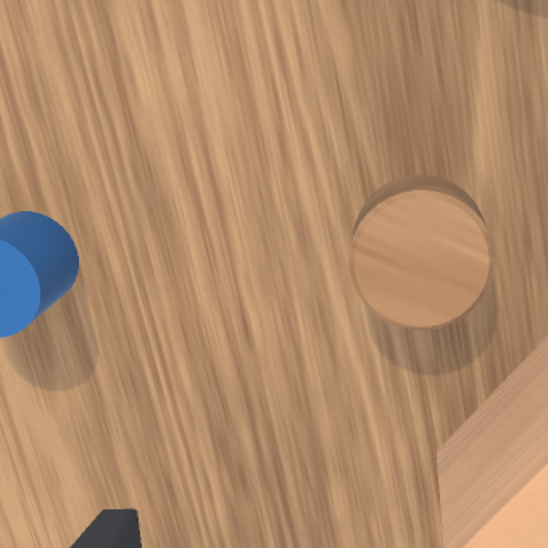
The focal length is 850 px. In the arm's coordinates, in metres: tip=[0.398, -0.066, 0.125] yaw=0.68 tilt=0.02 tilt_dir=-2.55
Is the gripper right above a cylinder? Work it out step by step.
Cylinder: pixel (421, 253)
Where the gripper would land: (438, 299)
Gap right in the image ≈ -0.003 m
Gap up in the image ≈ 0.012 m
Image right, in the arm's axes = (cos(yaw), sin(yaw)) = (cos(0.68), sin(0.68)) = (0.778, 0.629)
Image up, in the arm's axes = (-sin(yaw), cos(yaw)) = (-0.629, 0.778)
Move = gap right × image right + gap up × image up = -0.003 × (0.778, 0.629) + 0.012 × (-0.629, 0.778) = (-0.010, 0.007) m
New position = tip + move = (0.398, -0.066) + (-0.010, 0.007) = (0.388, -0.059) m
Distance to move = √((-0.010)² + 0.007²) = 0.012 m
Lined up (within 0.02 m)? 0.012 < 0.02, so yes
